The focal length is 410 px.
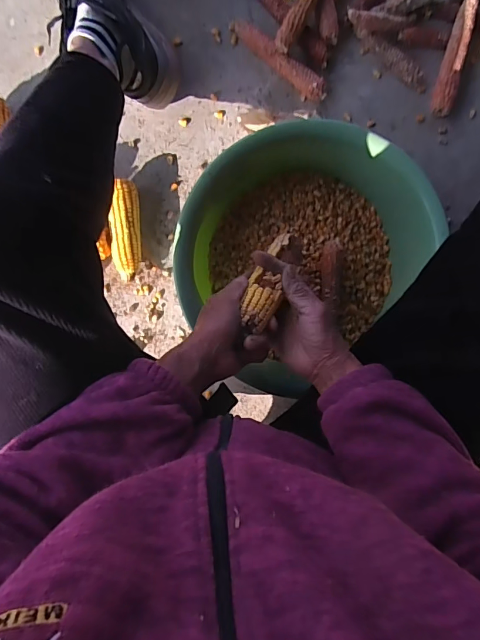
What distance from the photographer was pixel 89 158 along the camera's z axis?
0.43 m

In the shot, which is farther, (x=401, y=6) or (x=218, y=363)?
(x=401, y=6)

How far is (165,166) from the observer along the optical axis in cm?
64.2

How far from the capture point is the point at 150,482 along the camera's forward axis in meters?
0.23

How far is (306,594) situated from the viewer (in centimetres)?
17.8

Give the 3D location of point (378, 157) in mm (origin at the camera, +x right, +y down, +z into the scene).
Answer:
(179, -210, 529)

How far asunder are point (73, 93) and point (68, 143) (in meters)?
0.08

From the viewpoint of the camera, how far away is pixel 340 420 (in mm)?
381

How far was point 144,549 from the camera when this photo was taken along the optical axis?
0.635ft

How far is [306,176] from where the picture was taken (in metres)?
0.60

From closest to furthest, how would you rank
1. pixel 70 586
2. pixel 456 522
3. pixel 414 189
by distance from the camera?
pixel 70 586, pixel 456 522, pixel 414 189

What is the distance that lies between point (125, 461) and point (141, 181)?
0.47m

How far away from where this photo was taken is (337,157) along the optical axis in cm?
57.6

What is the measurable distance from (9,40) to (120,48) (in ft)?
0.82

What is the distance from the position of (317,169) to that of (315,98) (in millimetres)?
114

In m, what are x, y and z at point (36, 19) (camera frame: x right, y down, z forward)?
(-0.314, -0.463, 0.630)

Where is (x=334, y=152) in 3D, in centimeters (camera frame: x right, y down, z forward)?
(13.1, -23.2, 56.8)

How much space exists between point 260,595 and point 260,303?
29.4cm

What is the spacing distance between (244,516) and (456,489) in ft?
0.69

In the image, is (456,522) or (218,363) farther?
(218,363)

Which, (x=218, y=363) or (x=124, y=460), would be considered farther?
(x=218, y=363)

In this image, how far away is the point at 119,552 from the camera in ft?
0.60

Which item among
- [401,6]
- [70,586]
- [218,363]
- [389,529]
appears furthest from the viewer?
[401,6]
